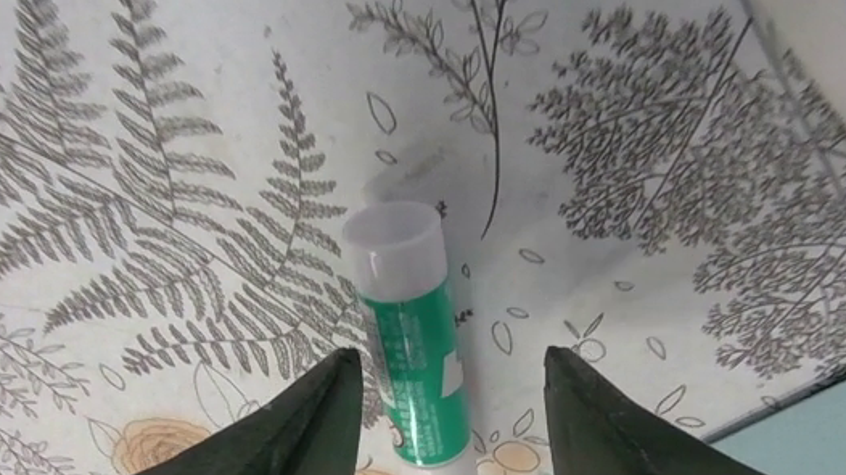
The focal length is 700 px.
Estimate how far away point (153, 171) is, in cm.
14.8
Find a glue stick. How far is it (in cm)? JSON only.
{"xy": [394, 235], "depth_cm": 13.7}
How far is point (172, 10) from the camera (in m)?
0.13
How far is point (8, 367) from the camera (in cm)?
18.7
